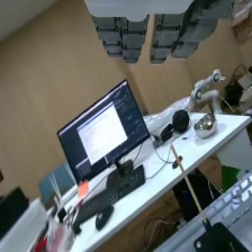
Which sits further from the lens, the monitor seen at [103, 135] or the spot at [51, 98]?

the spot at [51, 98]

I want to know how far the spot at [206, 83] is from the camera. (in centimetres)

253.3 centimetres

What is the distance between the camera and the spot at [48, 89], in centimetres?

261.1 centimetres

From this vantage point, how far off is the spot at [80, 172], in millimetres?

1038 millimetres

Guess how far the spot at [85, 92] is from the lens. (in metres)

2.658 metres

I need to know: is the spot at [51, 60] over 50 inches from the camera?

yes

